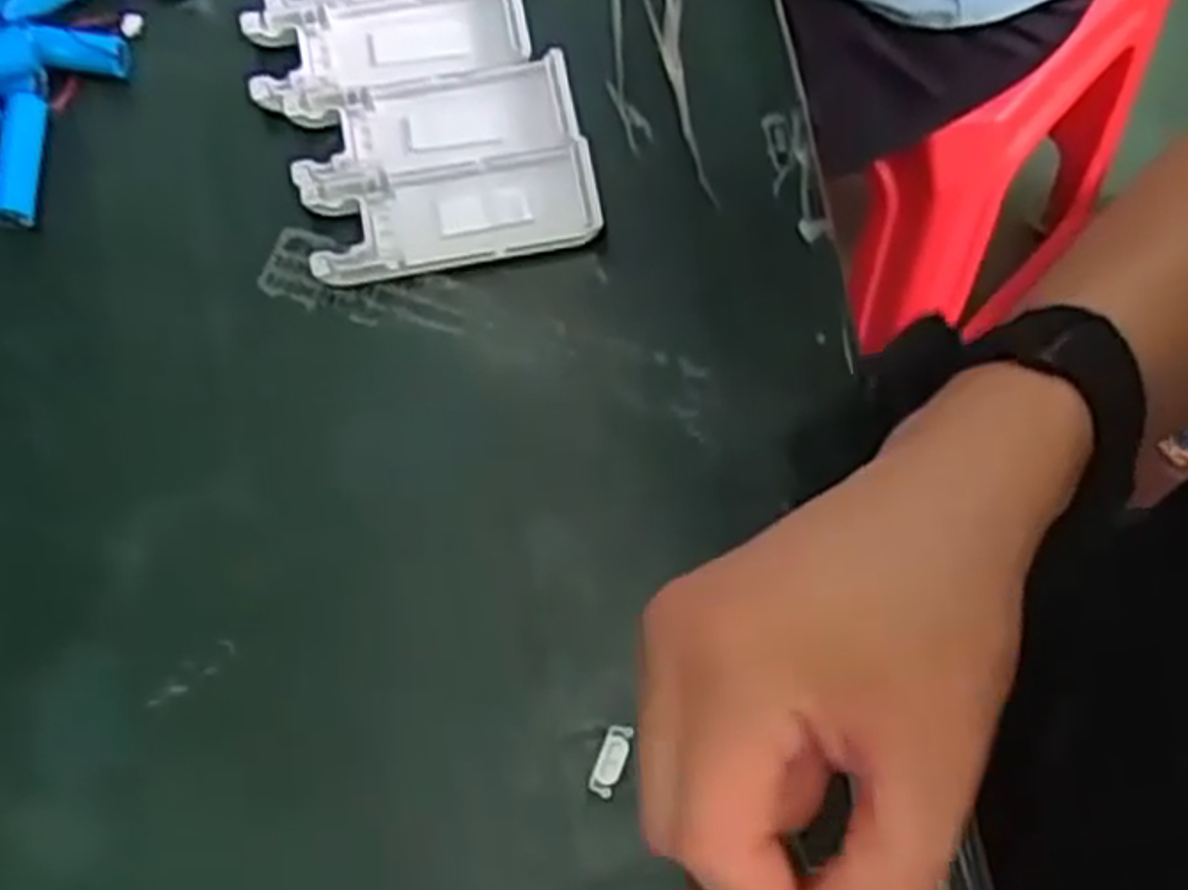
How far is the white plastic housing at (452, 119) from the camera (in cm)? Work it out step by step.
Opposite edges: (298, 165), (572, 95)
True span ≈ 10.4 cm
Span in the image = sqrt((572 - 298)^2 + (165 - 95)^2) = 283 px
Focal length ≈ 1230 px
Distance from the camera = focal length * true span / span in the image = 1230 * 10.4 / 283 = 45.2 cm
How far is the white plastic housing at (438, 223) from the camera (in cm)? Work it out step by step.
Opposite edges: (309, 257), (599, 196)
True span ≈ 10.7 cm
Span in the image = sqrt((599 - 309)^2 + (257 - 196)^2) = 296 px
Distance from the camera = focal length * true span / span in the image = 1230 * 10.7 / 296 = 44.5 cm
